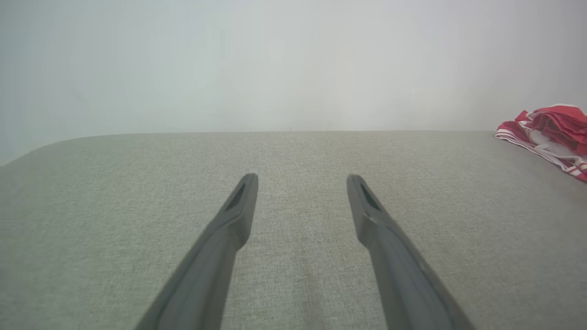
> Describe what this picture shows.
Two dark gripper fingers reach over a mostly empty grey-beige surface in front of a pale wall, with a crumpled red and white cloth at the right edge.
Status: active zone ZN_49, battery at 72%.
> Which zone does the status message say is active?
ZN_49
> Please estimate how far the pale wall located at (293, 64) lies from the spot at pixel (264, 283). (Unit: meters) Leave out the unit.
0.481
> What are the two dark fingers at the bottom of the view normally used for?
Gripping and picking up objects
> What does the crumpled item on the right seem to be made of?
It seems to be made of fabric.
